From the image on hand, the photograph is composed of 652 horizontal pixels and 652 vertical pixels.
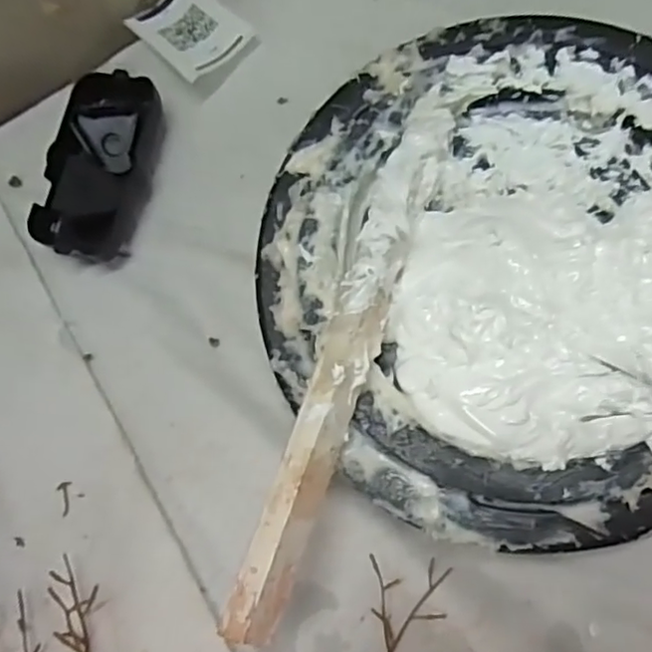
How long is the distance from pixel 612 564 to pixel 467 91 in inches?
10.24

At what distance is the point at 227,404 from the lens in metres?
0.35

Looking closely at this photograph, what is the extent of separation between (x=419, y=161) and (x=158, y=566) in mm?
252

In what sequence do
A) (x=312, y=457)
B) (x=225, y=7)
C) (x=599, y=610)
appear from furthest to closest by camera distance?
(x=225, y=7) → (x=599, y=610) → (x=312, y=457)

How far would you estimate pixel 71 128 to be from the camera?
37.8cm

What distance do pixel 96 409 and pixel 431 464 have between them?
0.638 feet

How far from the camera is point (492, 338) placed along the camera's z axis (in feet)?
0.94

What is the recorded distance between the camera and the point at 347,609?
31.3cm

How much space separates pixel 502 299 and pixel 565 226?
0.172ft

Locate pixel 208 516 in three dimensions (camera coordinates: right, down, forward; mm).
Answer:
(-63, 104, 332)

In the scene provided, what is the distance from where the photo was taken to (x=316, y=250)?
0.32m

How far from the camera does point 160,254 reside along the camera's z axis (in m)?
0.38

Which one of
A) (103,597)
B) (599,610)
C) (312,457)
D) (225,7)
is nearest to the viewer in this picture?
(312,457)

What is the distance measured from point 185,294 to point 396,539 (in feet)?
0.60

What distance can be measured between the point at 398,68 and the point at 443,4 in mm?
91

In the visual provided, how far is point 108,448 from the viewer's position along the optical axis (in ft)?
1.15

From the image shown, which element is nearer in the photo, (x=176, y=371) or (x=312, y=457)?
(x=312, y=457)

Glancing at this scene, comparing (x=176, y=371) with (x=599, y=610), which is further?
(x=176, y=371)

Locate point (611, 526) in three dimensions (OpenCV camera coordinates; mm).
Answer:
(131, 92, 265)

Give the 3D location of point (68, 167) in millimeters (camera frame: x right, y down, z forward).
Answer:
(-148, -90, 376)

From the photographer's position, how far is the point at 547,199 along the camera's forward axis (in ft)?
1.04

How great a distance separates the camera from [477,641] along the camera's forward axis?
0.29 metres

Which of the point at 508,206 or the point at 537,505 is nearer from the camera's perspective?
the point at 537,505
